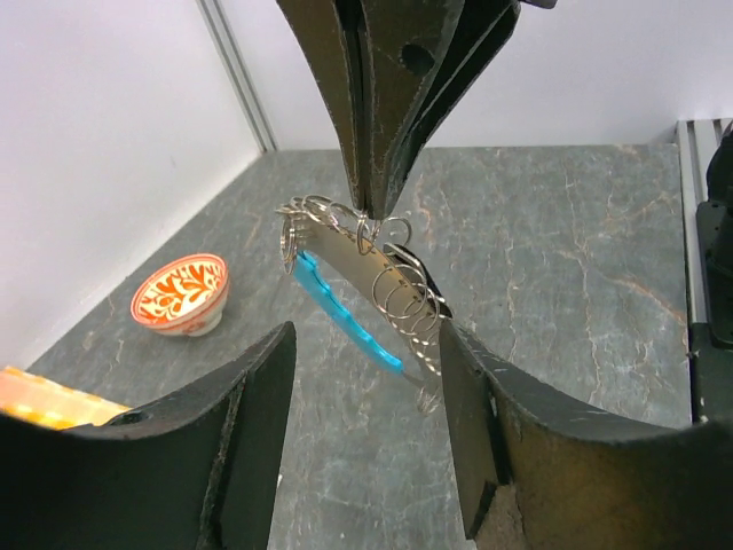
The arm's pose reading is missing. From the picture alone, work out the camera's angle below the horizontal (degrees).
39°
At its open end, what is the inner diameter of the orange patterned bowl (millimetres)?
107 millimeters
